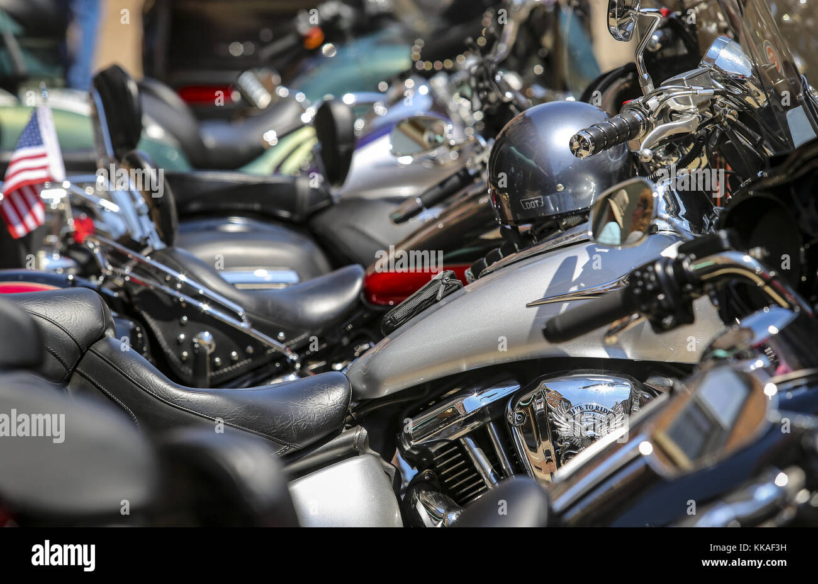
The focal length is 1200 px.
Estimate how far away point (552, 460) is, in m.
1.891
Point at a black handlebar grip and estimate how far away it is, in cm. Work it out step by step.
Location: (589, 316)
Edge pixels: (543, 335), (630, 299)
Size in the image = √((630 - 543)² + (335 - 299)²) = 94 px
Actual size ≈ 12.6 cm
Depth = focal length · actual size / size in the image = 1200 · 12.6 / 94 = 160.9 cm
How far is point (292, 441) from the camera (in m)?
1.978
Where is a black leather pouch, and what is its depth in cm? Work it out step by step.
Location: (421, 300)
Edge pixels: (380, 329), (455, 275)
Size in the image = √((455 - 380)² + (329 - 275)²) = 92 px
Actual size ≈ 16.1 cm
Depth = focal length · actual size / size in the image = 1200 · 16.1 / 92 = 210.0 cm
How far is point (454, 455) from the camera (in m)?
1.996
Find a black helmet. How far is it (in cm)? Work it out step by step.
Location: (549, 163)
Edge pixels: (491, 194), (622, 144)
Size in the image = √((622 - 491)² + (194 - 144)²) = 140 px
Actual size ≈ 23.9 cm
Depth = focal length · actual size / size in the image = 1200 · 23.9 / 140 = 204.9 cm
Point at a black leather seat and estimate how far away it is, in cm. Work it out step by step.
Location: (164, 398)
Edge pixels: (10, 297), (338, 430)
Size in the image = √((338 - 10)² + (430 - 297)²) = 354 px
Actual size ≈ 57.4 cm
Depth = focal length · actual size / size in the image = 1200 · 57.4 / 354 = 194.6 cm
